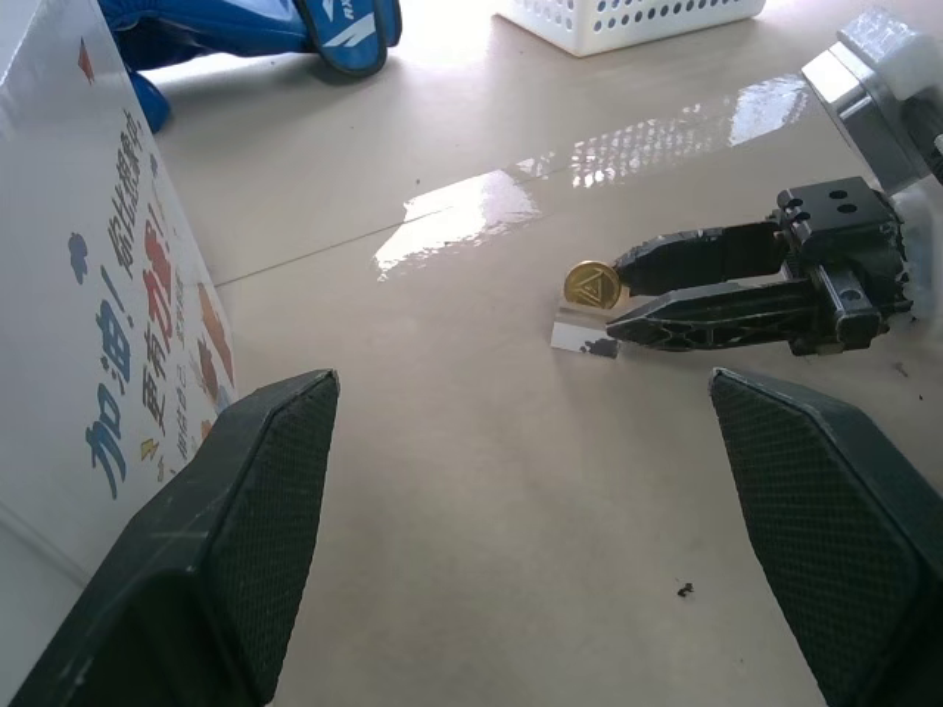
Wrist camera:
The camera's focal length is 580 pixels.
Question: Not the length, the width: how wide is the gold coin?
Answer: 2.6 cm

Question: depth of the gold coin
Answer: 26.7 cm

